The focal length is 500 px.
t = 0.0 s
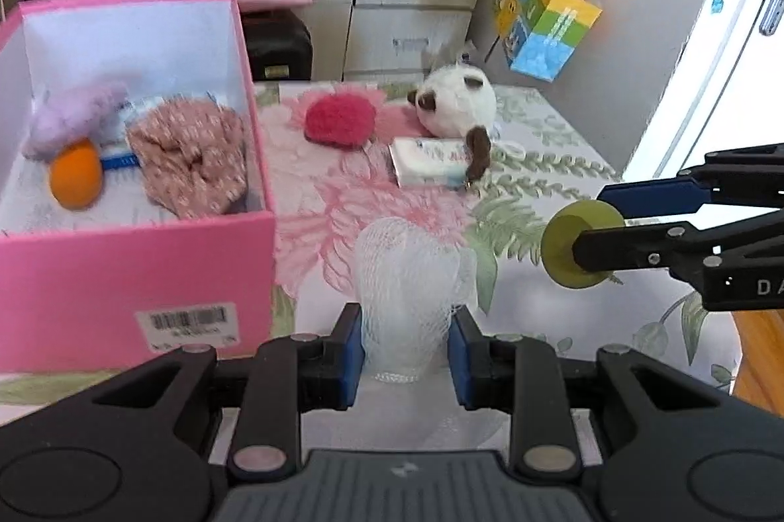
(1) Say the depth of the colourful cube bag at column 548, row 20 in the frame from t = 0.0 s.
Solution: 84.1 centimetres
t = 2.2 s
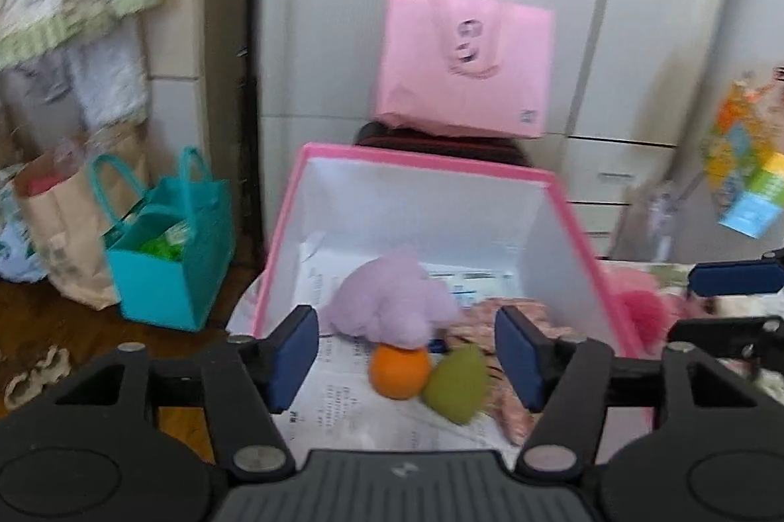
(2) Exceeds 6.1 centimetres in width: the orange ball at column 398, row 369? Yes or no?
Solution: no
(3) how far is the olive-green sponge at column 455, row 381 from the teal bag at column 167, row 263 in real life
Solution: 68.1 centimetres
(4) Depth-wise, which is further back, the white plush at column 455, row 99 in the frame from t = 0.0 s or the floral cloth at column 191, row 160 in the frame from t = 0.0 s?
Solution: the white plush
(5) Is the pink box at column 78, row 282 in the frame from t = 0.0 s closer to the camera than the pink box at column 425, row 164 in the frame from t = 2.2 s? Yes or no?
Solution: yes
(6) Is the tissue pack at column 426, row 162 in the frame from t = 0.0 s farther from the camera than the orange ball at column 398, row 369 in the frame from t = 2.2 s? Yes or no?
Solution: yes
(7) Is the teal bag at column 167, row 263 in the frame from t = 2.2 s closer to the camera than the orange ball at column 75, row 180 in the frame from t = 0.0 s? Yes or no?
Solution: no
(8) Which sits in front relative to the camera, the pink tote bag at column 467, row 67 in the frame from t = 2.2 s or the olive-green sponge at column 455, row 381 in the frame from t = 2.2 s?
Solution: the olive-green sponge
